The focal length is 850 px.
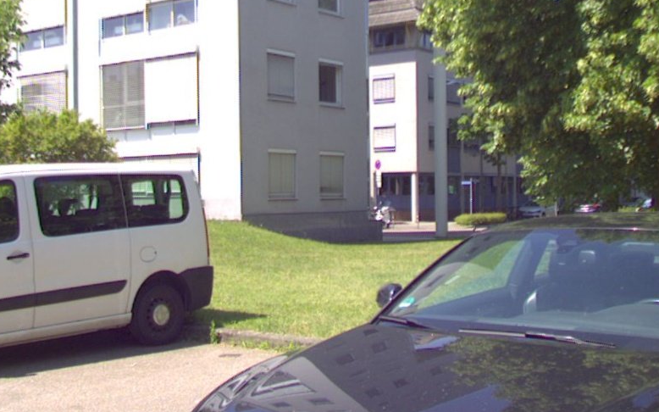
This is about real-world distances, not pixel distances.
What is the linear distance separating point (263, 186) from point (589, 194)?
14.6 metres

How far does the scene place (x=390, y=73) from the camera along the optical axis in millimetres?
53270

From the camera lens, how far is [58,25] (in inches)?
1141

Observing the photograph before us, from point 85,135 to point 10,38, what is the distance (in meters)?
9.42

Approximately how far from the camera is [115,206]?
10.4m

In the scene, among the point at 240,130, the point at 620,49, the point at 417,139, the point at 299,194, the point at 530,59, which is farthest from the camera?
the point at 417,139

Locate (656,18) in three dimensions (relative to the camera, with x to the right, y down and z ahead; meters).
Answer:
(3.87, -2.17, 10.35)

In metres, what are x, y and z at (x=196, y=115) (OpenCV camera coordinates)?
(-4.15, -2.73, 25.97)

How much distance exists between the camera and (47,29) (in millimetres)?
29260

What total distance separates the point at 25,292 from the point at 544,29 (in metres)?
8.78

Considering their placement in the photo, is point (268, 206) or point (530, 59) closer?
point (530, 59)

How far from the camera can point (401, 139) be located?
5295 centimetres

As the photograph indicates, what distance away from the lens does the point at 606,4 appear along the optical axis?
1125 centimetres

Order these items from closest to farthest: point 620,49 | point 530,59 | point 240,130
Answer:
point 620,49, point 530,59, point 240,130

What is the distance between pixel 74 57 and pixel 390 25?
27.3 metres

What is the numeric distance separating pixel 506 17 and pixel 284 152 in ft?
49.6

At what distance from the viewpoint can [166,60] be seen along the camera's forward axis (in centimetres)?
2652

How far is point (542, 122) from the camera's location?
41.0ft

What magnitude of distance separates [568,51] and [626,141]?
5.17 ft

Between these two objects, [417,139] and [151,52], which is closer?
[151,52]

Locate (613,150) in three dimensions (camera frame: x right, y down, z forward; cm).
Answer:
(445, -85, 1372)

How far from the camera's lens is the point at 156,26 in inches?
1079

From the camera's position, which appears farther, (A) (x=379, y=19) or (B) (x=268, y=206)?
(A) (x=379, y=19)
